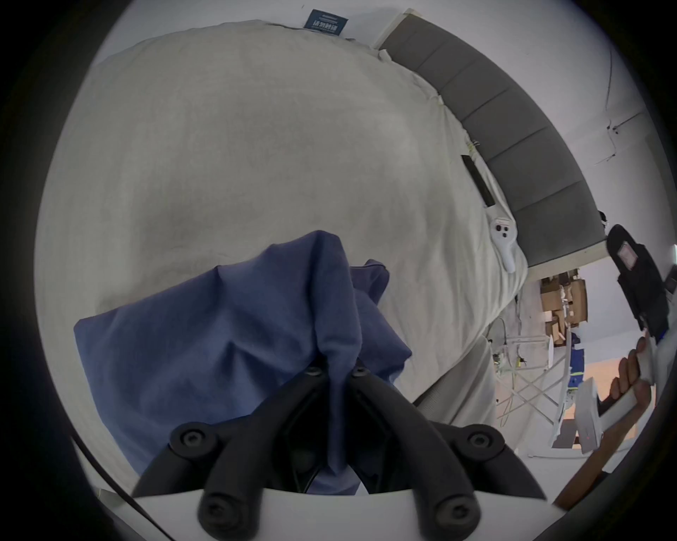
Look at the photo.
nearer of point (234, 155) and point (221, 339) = point (221, 339)
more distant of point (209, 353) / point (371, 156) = point (371, 156)
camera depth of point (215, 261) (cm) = 13.6
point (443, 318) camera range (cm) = 23.1
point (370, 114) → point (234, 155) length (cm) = 23.7
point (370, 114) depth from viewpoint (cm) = 26.3
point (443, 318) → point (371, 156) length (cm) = 23.3
